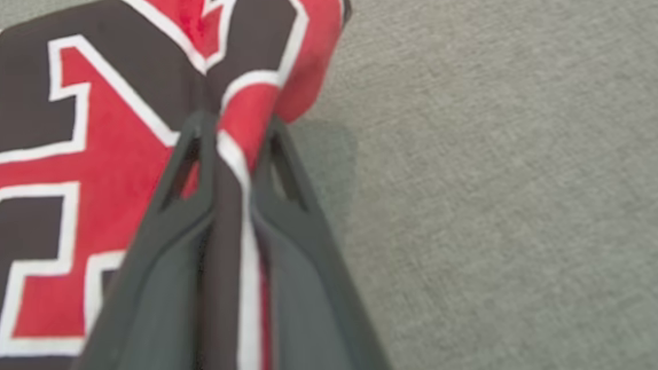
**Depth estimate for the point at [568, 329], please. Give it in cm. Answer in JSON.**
{"value_cm": 14.8}

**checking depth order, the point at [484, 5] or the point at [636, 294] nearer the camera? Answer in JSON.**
{"value": "point at [636, 294]"}

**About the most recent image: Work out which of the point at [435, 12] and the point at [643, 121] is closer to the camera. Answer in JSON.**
{"value": "point at [643, 121]"}

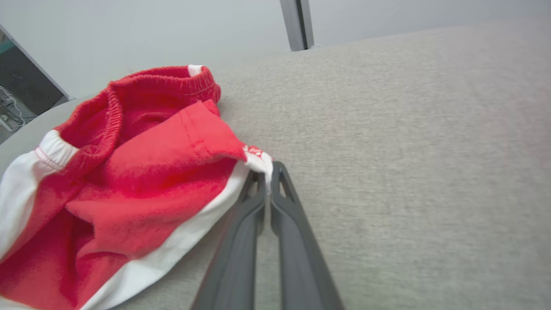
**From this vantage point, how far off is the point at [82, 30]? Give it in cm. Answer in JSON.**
{"value_cm": 66.0}

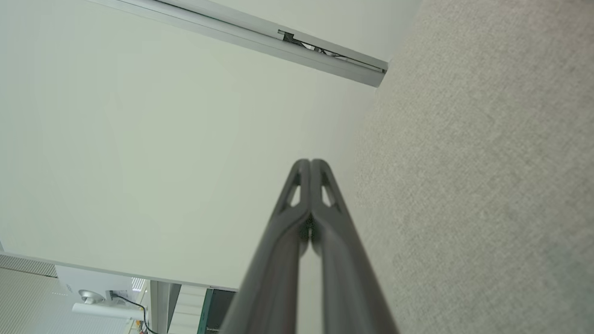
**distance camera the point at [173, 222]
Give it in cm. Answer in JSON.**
{"value_cm": 97.2}

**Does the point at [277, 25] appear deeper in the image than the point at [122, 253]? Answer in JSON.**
{"value": false}

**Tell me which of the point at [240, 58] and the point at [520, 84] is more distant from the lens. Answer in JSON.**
{"value": "point at [240, 58]"}

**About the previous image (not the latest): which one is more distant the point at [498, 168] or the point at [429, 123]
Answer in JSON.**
{"value": "point at [429, 123]"}

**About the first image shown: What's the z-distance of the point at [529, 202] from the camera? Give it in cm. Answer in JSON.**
{"value_cm": 16.6}

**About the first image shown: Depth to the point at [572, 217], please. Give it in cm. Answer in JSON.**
{"value_cm": 16.2}

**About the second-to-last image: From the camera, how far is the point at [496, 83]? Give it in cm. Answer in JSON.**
{"value_cm": 17.6}

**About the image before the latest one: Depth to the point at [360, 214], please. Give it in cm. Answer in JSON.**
{"value_cm": 13.0}

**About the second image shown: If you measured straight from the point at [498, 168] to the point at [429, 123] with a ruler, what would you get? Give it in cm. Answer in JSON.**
{"value_cm": 4.9}

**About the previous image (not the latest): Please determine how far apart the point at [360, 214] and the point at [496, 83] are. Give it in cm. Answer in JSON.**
{"value_cm": 16.2}

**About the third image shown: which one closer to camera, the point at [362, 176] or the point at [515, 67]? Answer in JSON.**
{"value": "point at [515, 67]"}

